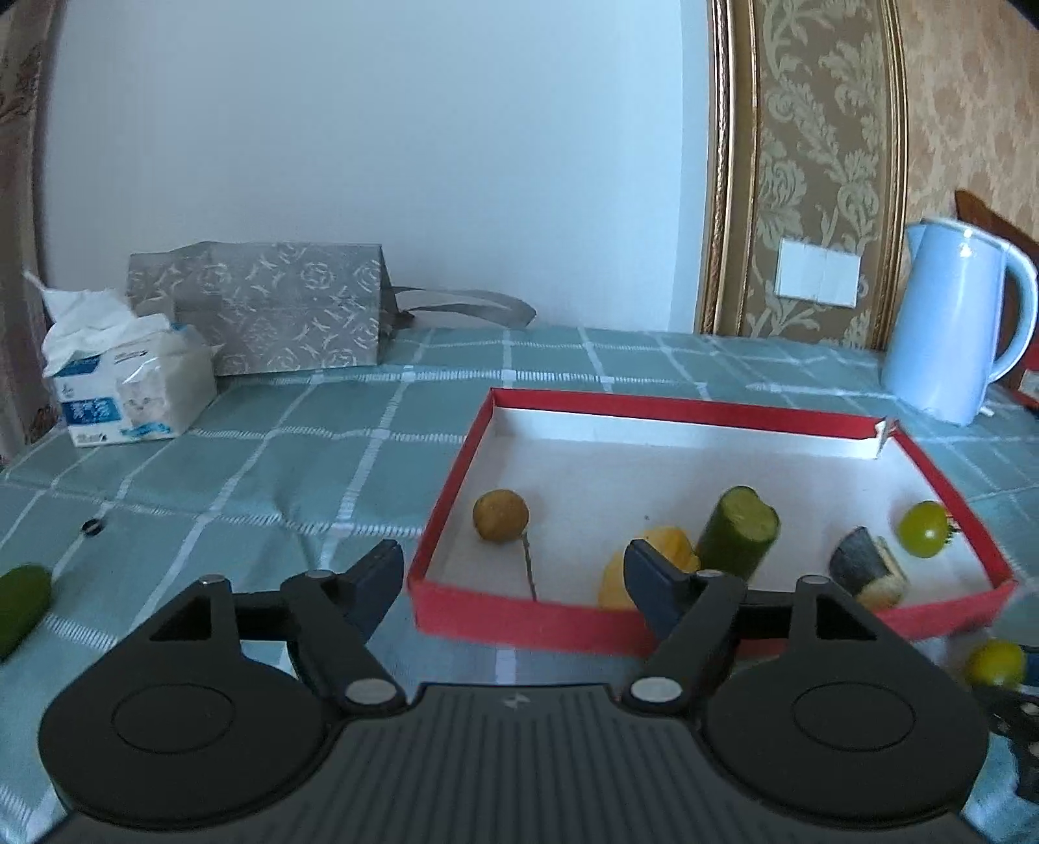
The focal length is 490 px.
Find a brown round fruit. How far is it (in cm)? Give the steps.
Pixel: (499, 511)
Opposite edges: (473, 516), (528, 516)
Span in pixels = 528 − 473 = 55 px
True span ≈ 2.7 cm
Depth = focal length × true span ÷ span in pixels = 490 × 2.7 ÷ 55 = 24.1 cm
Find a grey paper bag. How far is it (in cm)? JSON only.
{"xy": [279, 306], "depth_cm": 41.5}
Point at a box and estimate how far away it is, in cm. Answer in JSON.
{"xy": [600, 467], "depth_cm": 30.6}
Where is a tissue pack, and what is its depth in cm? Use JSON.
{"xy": [146, 388], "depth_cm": 29.6}
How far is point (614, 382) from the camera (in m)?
0.433
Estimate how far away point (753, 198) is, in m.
0.581
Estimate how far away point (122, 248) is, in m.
0.630
